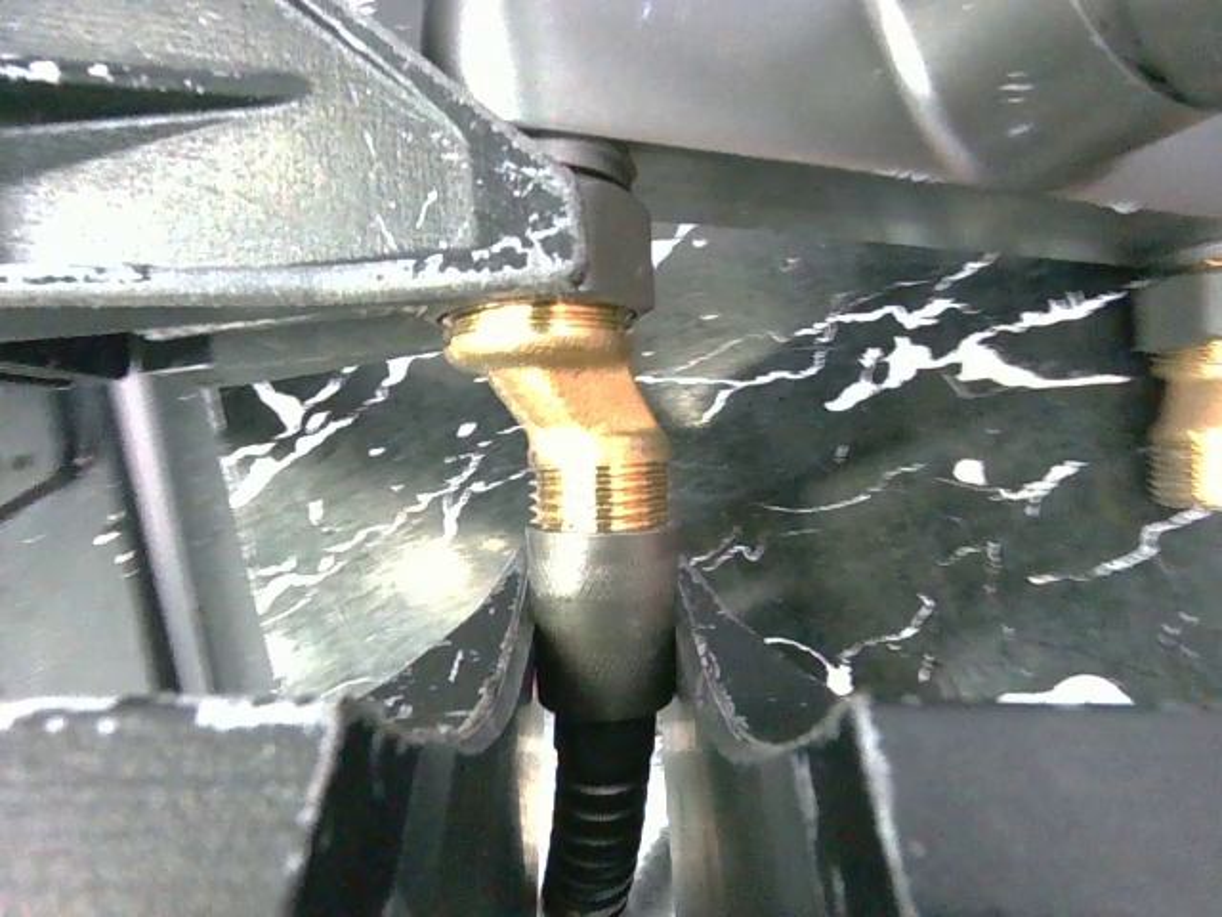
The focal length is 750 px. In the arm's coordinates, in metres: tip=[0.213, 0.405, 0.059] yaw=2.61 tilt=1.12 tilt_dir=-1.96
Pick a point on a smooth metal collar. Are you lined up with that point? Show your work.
Smooth metal collar: pixel (602, 583)
Spot straight below the gripper: (609, 564)
Error right in the image ≈ 0.013 m
Error up in the image ≈ -0.009 m
Image right, in the arm's axes = (cos(yaw), sin(yaw)) = (cos(2.61), sin(2.61)) = (-0.862, 0.507)
Image up, in the arm's axes = (-sin(yaw), cos(yaw)) = (-0.507, -0.862)
Move = error right * image right + error up * image up = 0.013 * (-0.862, 0.507) + (-0.009) * (-0.507, -0.862) = (-0.007, 0.014) m
Goal = tip + move = (0.213, 0.405) + (-0.007, 0.014) = (0.206, 0.419) m
Distance to move = sqrt((-0.007)^2 + 0.014^2) = 0.016 m
Lined up (within 0.02 m)? 0.016 < 0.02, so yes
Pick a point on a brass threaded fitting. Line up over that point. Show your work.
Brass threaded fitting: pixel (569, 432)
Spot straight below the gripper: (609, 564)
Error right in the image ≈ 0.011 m, ignoring height (the point only appears left of the landing spot because of the viewpoint)
Error up in the image ≈ 0.011 m
Image right, in the arm's axes = (cos(yaw), sin(yaw)) = (cos(2.61), sin(2.61)) = (-0.862, 0.507)
Image up, in the arm's axes = (-sin(yaw), cos(yaw)) = (-0.507, -0.862)
Move = error right * image right + error up * image up = 0.011 * (-0.862, 0.507) + 0.011 * (-0.507, -0.862) = (-0.015, -0.004) m
Goal = tip + move = (0.213, 0.405) + (-0.015, -0.004) = (0.198, 0.401) m
Distance to move = sqrt((-0.015)^2 + (-0.004)^2) = 0.016 m
Lined up already (within 0.02 m)? 0.016 < 0.02, so yes
